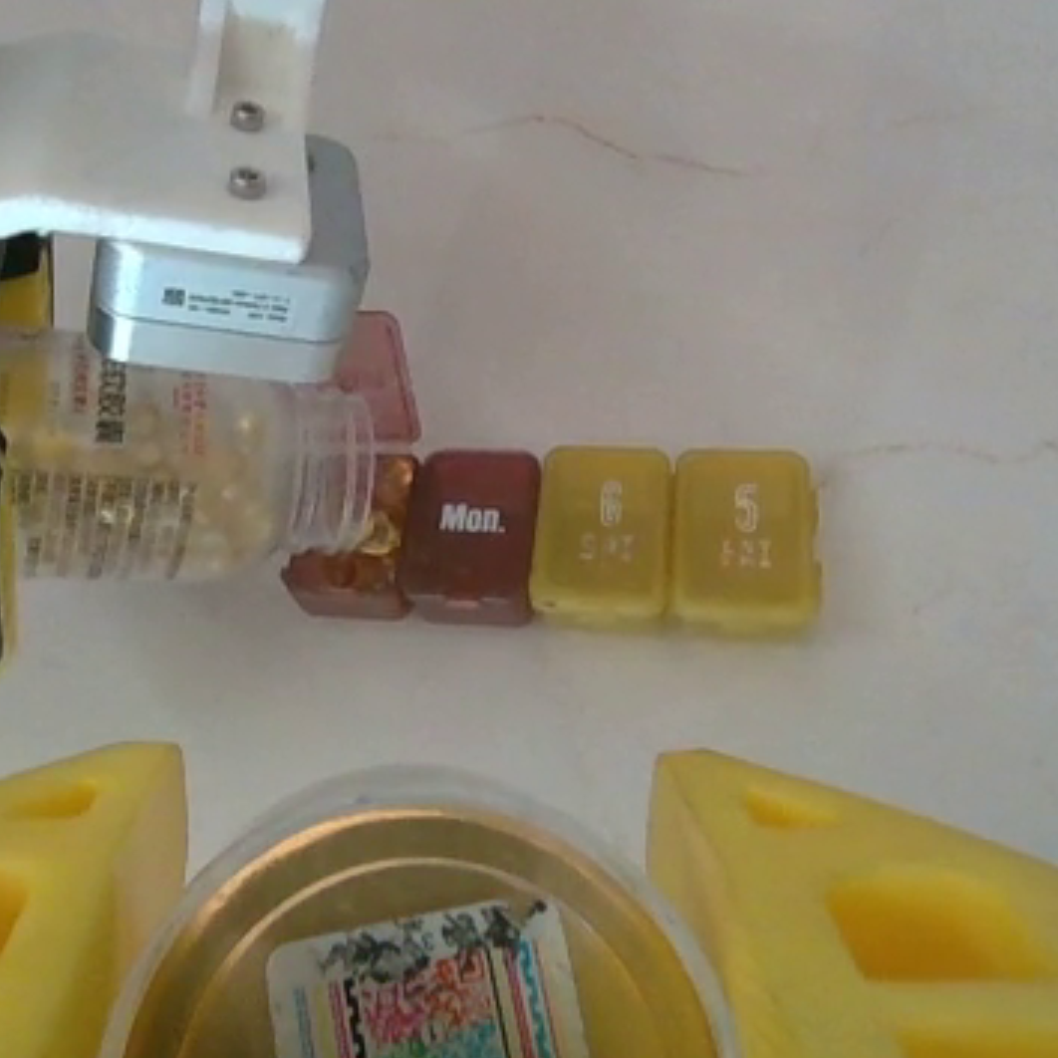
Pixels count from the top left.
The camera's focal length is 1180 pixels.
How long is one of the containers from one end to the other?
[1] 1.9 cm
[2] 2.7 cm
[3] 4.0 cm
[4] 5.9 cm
[3]
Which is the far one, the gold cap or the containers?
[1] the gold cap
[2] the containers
[2]
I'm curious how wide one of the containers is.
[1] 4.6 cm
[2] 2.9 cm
[2]
